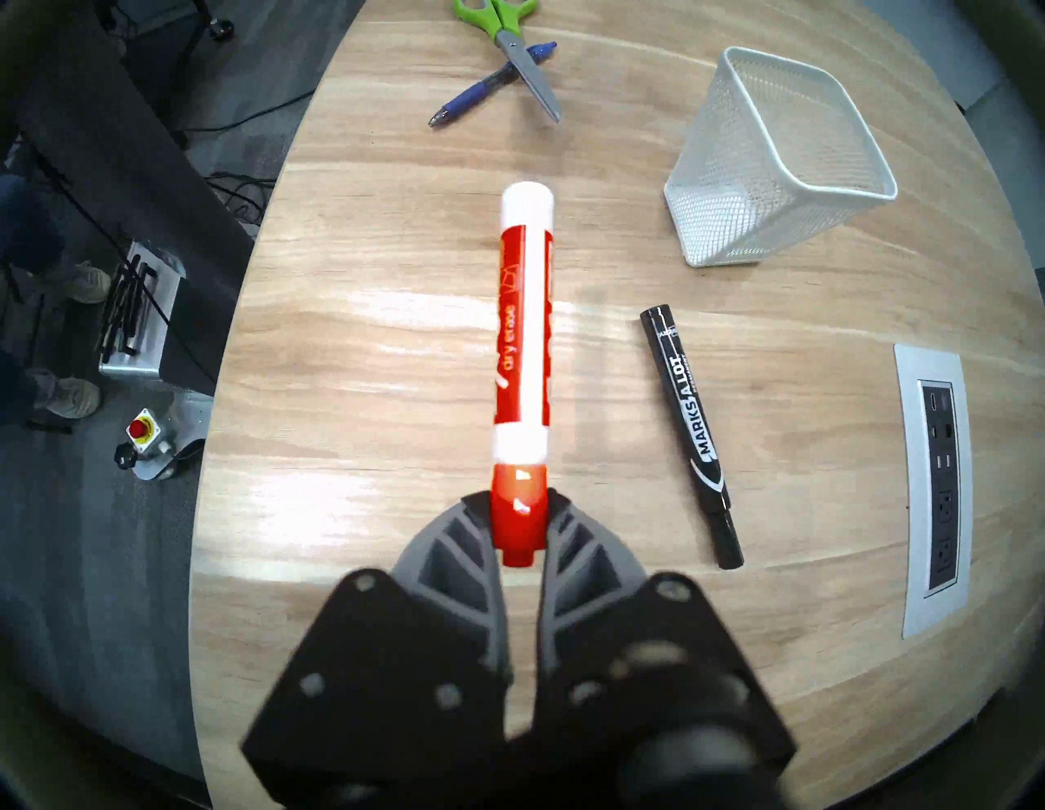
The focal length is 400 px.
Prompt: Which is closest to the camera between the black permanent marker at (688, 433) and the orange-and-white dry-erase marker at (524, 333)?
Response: the orange-and-white dry-erase marker

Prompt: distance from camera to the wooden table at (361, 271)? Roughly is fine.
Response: around 240 mm

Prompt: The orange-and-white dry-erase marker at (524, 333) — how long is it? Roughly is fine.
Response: around 117 mm

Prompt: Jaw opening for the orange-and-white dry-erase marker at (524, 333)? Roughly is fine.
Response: around 15 mm

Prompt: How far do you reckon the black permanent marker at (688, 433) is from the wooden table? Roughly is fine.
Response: around 222 mm

